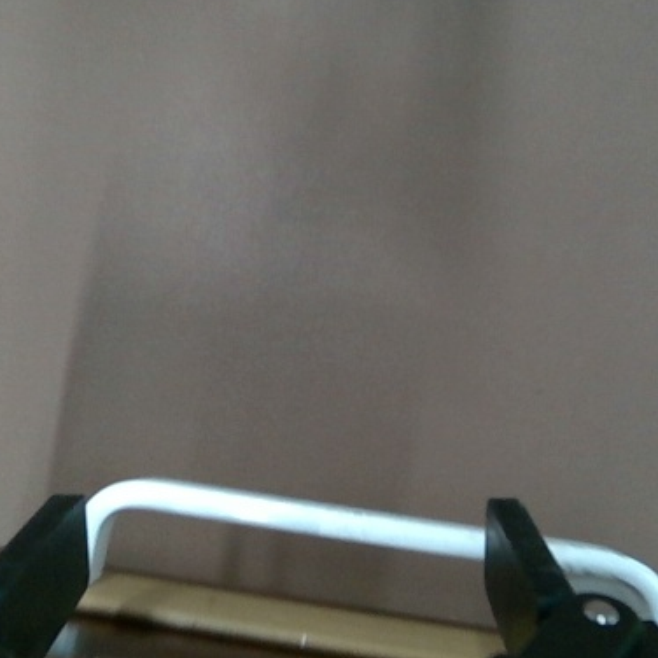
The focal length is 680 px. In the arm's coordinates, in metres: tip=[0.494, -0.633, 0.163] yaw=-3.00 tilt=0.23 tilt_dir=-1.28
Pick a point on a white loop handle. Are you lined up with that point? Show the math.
White loop handle: at (342, 524)
Going straight down, the gripper lands at: (322, 456)
Error right in the picture ≈ 0.012 m
Error up in the picture ≈ -0.015 m
Picture right, in the arm's axes = (cos(yaw), sin(yaw)) = (cos(-3.00), sin(-3.00)) = (-0.990, -0.141)
Picture up, in the arm's axes = (-sin(yaw), cos(yaw)) = (0.141, -0.990)
Move = error right × picture right + error up × picture up = 0.012 × (-0.990, -0.141) + (-0.015) × (0.141, -0.990) = (-0.014, 0.013) m
Target = tip + move = (0.494, -0.633) + (-0.014, 0.013) = (0.480, -0.620) m
Distance to move = √((-0.014)² + 0.013²) = 0.019 m
Lined up (within 0.02 m)? 0.019 < 0.02, so yes
